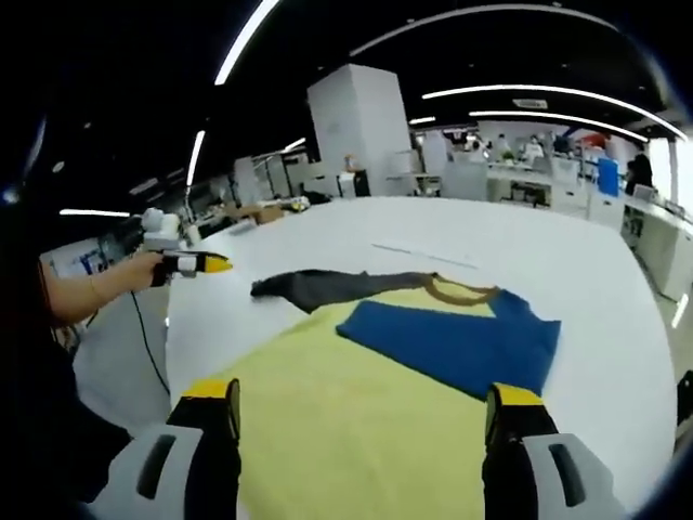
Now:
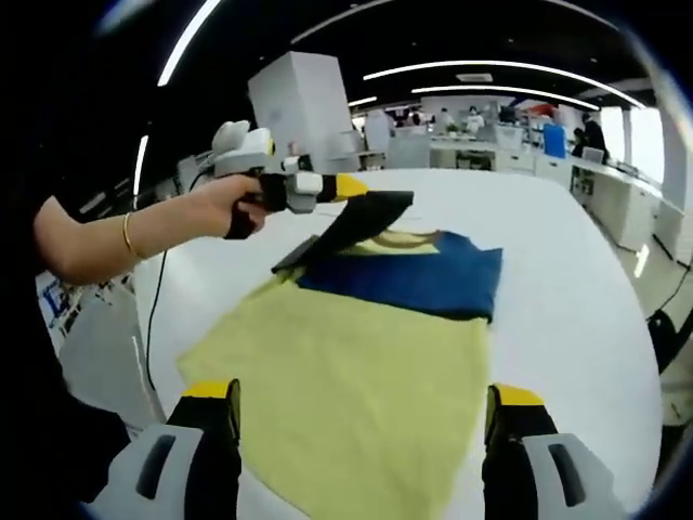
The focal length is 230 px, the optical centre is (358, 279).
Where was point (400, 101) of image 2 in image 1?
[457, 123]
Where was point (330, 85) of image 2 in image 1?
[389, 101]
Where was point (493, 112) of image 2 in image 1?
[548, 141]
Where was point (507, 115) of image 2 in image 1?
[561, 145]
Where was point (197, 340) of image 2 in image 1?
[222, 367]
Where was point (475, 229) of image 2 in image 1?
[534, 288]
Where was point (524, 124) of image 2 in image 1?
[578, 155]
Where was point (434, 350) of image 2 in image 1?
[468, 440]
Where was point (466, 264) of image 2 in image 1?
[521, 338]
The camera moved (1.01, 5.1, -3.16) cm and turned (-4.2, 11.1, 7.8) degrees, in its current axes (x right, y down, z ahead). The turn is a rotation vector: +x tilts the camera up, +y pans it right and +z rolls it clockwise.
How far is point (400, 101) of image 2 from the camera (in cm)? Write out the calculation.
Same point in image 1: (457, 123)
Lens distortion: too large to triangulate
Depth by eye ≈ 511.6 cm
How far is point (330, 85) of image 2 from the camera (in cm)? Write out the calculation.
Same point in image 1: (389, 101)
Lens distortion: too large to triangulate
Depth by eye ≈ 244.8 cm
